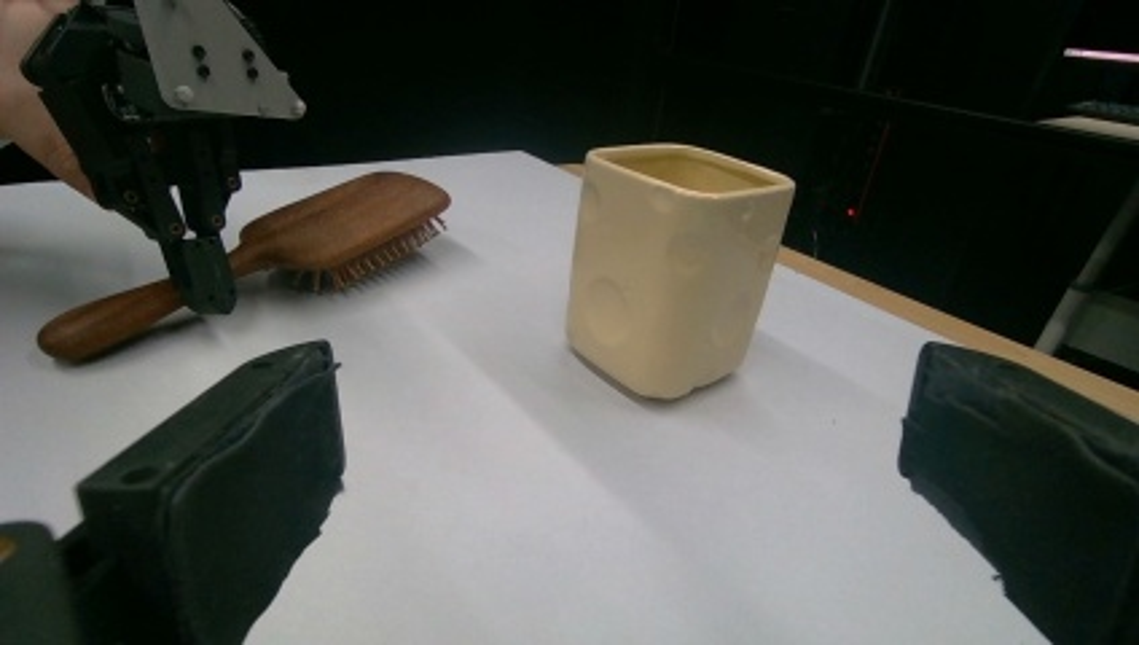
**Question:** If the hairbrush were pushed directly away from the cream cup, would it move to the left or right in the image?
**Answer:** left

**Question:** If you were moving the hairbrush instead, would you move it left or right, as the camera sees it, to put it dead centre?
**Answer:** right

